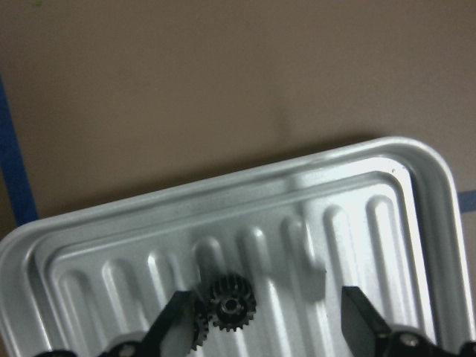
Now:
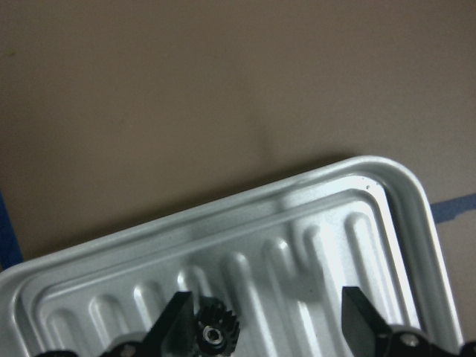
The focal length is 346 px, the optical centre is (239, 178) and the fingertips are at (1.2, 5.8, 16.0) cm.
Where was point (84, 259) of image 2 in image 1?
[100, 221]
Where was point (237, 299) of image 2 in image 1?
[252, 273]
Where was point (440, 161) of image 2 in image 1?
[470, 148]
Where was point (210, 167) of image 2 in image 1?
[232, 138]
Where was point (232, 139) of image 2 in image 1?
[256, 111]
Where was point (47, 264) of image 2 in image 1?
[62, 224]
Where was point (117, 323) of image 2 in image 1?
[129, 289]
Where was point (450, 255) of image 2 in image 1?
[471, 246]
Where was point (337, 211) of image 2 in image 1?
[360, 193]
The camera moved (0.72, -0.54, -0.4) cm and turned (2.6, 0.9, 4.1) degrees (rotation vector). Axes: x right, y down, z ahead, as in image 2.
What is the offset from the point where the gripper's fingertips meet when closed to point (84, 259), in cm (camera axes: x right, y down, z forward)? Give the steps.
Match in image 1: (100, 221)
Lens distortion: small
Without the rotation = (100, 221) rotated by (-2.6, -0.9, -4.1) degrees = (97, 248)
Parallax in x = 97 - 84 = 13 px
Pixels from centre = 97 - 239 = -142 px
Depth = (focal length * move right - pixels from centre * move ahead) / parallax = (346 * 0.72 - (-142) * (-0.4)) / 13 = (249.12 - 56.8) / 13 = 192.32 / 13 = 14.8 cm
Right of the camera = (x - centre x) * depth / focal length = (84 - 239) * 14.8 / 346 = -6.6 cm
Down from the camera = (y - centre y) * depth / focal length = (259 - 178) * 14.8 / 346 = 3.5 cm
Offset = (right, down, depth) - fingertips = (-6.6, 3.5, 14.8) - (1.2, 5.8, 16.0) = (-7.8, -2.3, -1.2) cm
Between the fingers? no
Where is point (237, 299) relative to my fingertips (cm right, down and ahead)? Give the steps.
Match in image 1: (252, 273)
Lens distortion: small
Without the rotation = (252, 273) rotated by (-2.6, -0.9, -4.1) degrees = (254, 289)
Parallax in x = 254 - 237 = 17 px
Pixels from centre = 254 - 239 = 15 px
Depth = (focal length * move right - pixels from centre * move ahead) / parallax = (346 * 0.72 - 15 * (-0.4)) / 17 = (249.12 - (-6)) / 17 = 255.12 / 17 = 15.0 cm
Right of the camera = (x - centre x) * depth / focal length = (237 - 239) * 15.0 / 346 = -0.1 cm
Down from the camera = (y - centre y) * depth / focal length = (299 - 178) * 15.0 / 346 = 5.2 cm
Offset = (right, down, depth) - fingertips = (-0.1, 5.2, 15.0) - (1.2, 5.8, 16.0) = (-1.3, -0.6, -1.0) cm
Between the fingers? yes
